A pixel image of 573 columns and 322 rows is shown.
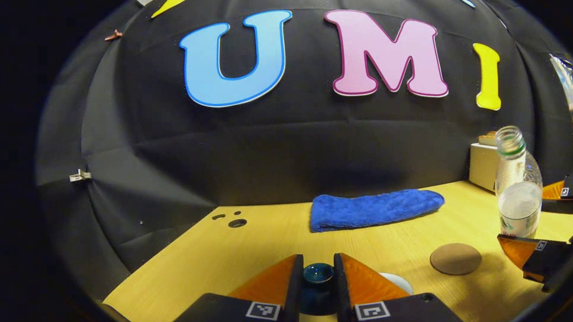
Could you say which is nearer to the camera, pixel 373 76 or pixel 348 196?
pixel 373 76

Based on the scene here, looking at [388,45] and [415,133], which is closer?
[388,45]

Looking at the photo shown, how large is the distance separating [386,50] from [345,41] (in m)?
0.113

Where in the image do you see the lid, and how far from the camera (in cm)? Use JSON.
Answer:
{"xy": [318, 277], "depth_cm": 10.7}

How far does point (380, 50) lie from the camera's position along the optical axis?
0.375 metres

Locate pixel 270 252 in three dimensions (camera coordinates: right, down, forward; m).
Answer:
(-0.038, 0.209, 0.345)

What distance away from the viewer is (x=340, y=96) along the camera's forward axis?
43.9 cm

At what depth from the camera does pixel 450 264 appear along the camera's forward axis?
0.559 ft

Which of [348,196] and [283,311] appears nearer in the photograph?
[283,311]

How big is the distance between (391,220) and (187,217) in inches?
26.40

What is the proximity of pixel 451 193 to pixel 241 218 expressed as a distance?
2.137 ft

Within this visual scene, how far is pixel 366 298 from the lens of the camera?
0.067m

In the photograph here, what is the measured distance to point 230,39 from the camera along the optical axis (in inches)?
16.06

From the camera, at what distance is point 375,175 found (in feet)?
1.648

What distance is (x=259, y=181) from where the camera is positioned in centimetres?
55.5

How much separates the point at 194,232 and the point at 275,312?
0.500 metres

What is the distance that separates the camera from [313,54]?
41.2 centimetres

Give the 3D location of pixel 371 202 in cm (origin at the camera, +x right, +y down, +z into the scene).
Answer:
(23.0, 12.9, 47.1)
